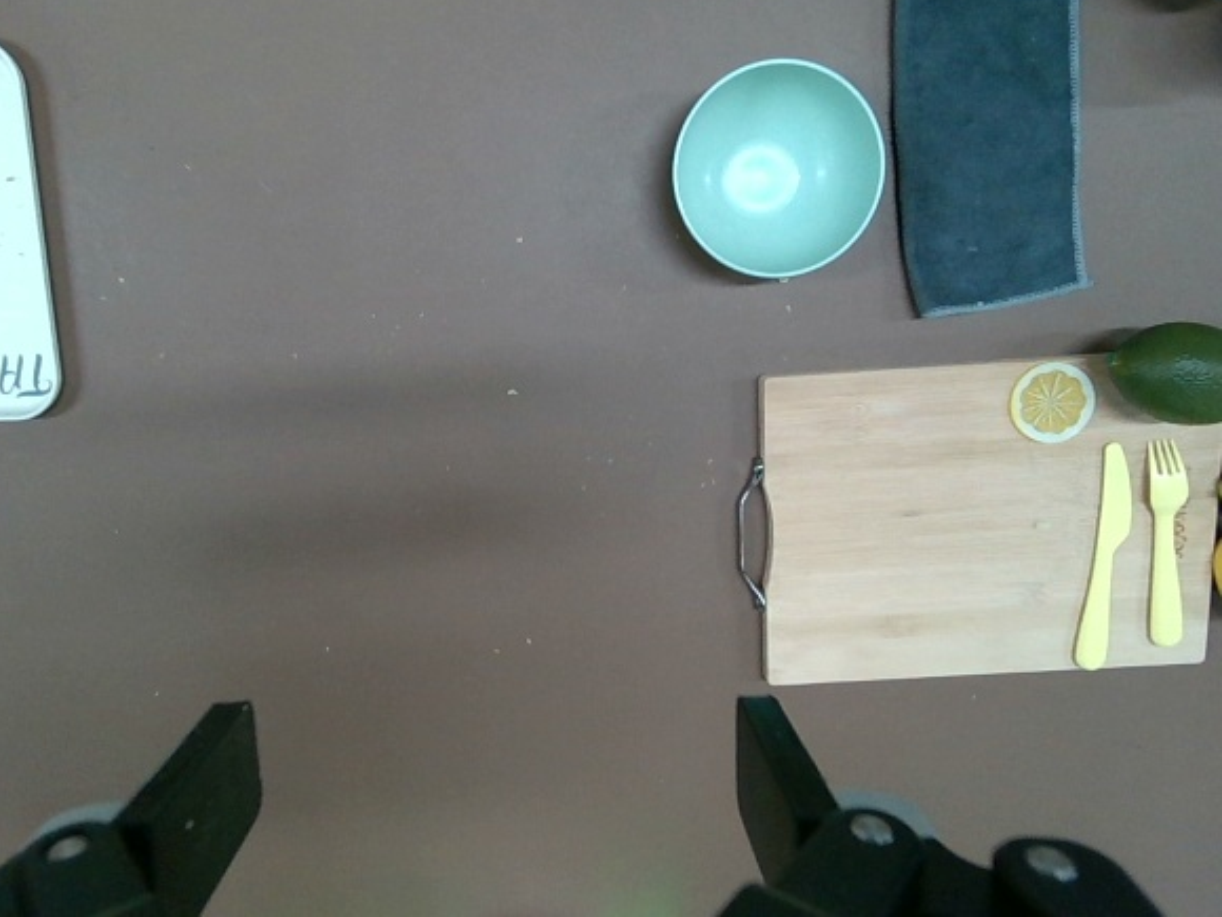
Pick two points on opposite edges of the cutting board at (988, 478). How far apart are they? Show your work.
Physical size ≈ 23.5 cm
Edges: (983, 365), (999, 670)
Size in pixels = sqrt((999 - 983)^2 + (670 - 365)^2) = 305 px
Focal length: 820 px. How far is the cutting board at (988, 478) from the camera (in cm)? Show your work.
Distance from the camera = focal length * physical size / size in pixels = 820 * 23.5 / 305 = 63.2 cm
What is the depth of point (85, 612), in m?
0.63
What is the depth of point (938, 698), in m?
0.63
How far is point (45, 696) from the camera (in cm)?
64.1
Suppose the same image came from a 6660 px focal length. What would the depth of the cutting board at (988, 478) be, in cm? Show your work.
Distance from the camera = focal length * physical size / size in pixels = 6660 * 23.5 / 305 = 513.1 cm
